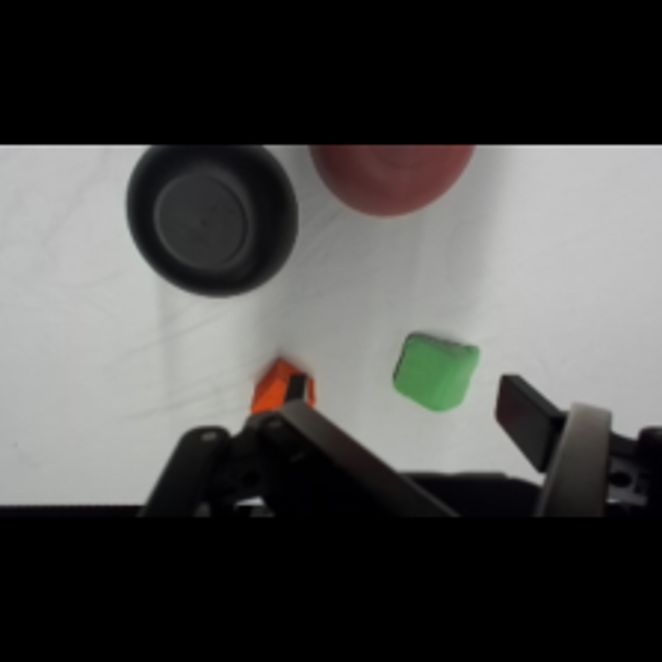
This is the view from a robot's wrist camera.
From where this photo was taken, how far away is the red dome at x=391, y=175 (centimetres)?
Somewhere near 35.7 centimetres.
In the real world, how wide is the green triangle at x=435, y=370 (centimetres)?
8.7 centimetres wide.
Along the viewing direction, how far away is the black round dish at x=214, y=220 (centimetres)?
Around 32.8 centimetres.
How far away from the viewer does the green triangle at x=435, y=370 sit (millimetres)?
Maybe 429 millimetres.
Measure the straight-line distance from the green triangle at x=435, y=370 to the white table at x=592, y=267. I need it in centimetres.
It's about 23.5 centimetres.
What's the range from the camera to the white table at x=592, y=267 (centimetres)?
I'd estimate 44.1 centimetres.
